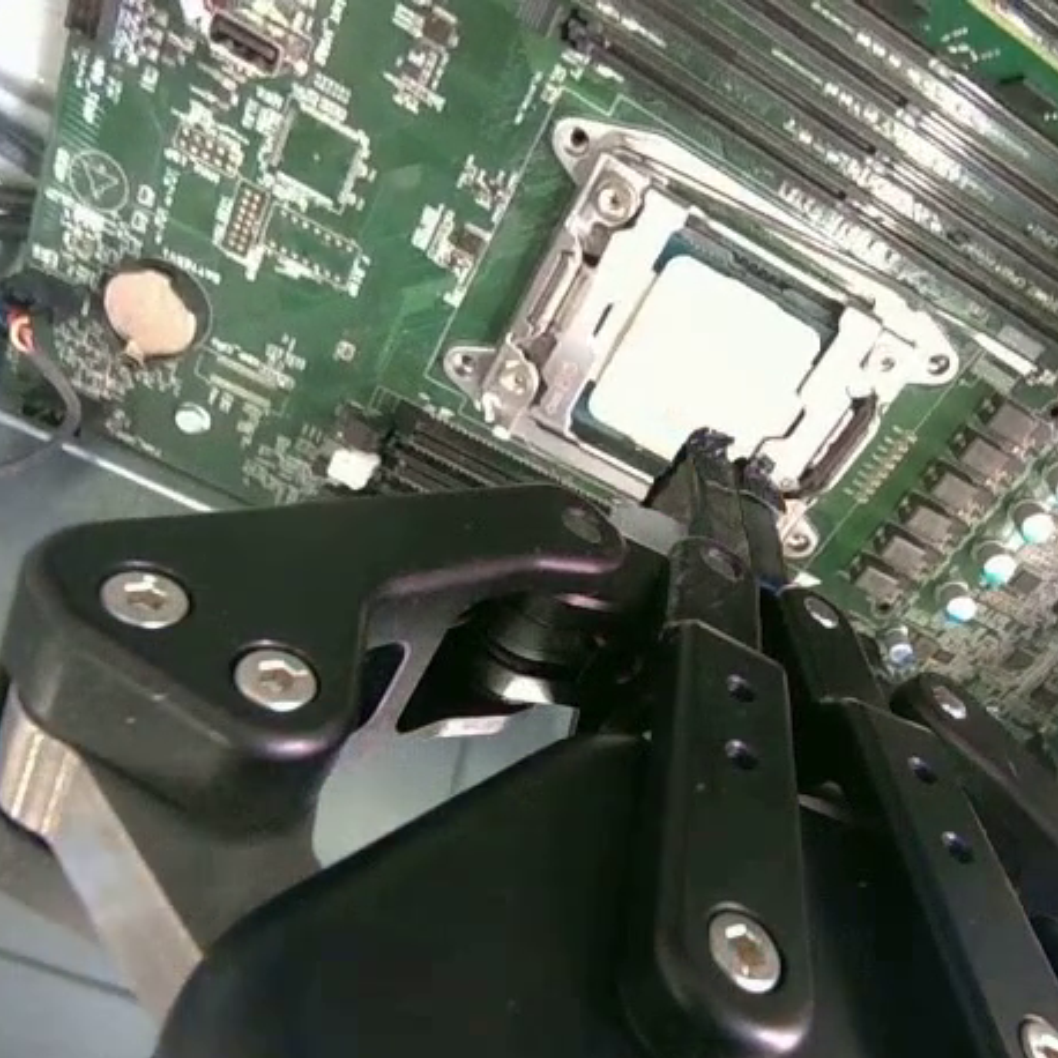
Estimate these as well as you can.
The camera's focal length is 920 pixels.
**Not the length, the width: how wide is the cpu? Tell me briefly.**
The cpu: about 43 millimeters.

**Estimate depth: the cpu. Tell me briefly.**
Looks like 200 millimeters.

